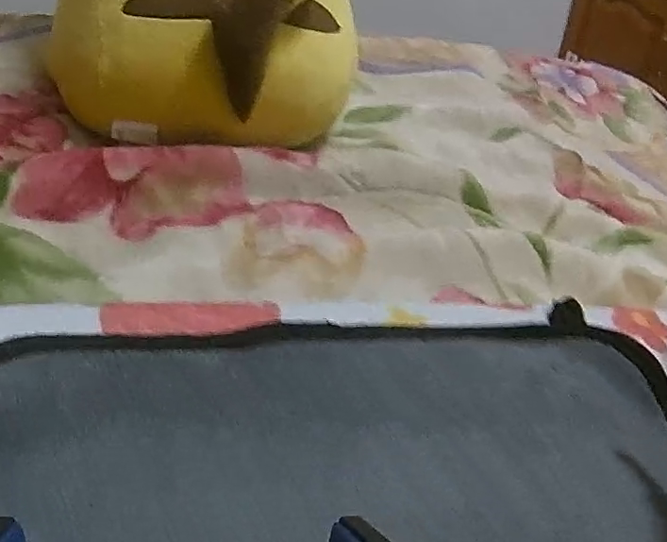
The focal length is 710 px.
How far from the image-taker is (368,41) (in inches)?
32.38

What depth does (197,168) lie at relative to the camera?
447 millimetres

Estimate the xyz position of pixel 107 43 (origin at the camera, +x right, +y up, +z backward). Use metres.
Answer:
(-0.144, 0.155, -0.437)

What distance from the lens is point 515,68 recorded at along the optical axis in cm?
90.5

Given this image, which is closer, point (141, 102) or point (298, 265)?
point (298, 265)

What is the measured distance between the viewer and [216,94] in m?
0.45

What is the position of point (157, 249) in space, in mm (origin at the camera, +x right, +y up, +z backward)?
(-94, 12, -370)

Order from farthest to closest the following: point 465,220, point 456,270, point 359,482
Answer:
point 465,220 → point 456,270 → point 359,482

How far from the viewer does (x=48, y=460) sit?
7.53 inches

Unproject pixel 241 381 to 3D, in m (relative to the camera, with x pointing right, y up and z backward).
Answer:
(-0.033, -0.040, -0.248)

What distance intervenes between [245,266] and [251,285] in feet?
0.06

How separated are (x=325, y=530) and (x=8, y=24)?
0.63m

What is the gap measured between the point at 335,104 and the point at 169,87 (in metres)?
0.13

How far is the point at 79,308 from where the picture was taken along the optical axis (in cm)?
27.6

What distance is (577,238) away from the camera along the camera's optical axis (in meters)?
0.53

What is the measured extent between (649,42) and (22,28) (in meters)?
1.48

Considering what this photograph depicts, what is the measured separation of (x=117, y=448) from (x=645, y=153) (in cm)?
80.1

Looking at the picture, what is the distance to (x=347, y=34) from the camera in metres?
0.52

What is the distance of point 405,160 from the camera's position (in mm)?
543

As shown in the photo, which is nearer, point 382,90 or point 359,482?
point 359,482

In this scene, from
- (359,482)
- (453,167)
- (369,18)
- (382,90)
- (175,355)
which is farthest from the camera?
(369,18)

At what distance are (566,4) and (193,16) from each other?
1.66 meters

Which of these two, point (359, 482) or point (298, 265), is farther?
point (298, 265)
